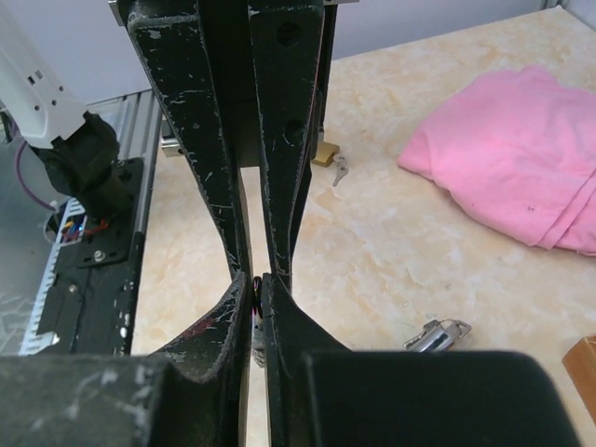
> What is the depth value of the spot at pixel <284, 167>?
~14.4 cm
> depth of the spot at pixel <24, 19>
~63.3 cm
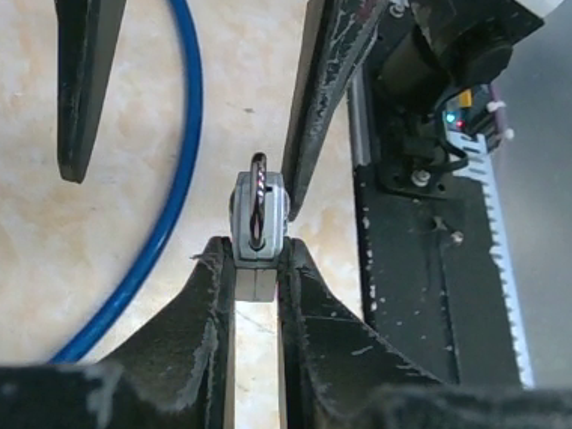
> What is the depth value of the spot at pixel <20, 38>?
~43.0 cm
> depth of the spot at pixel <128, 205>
~41.3 cm
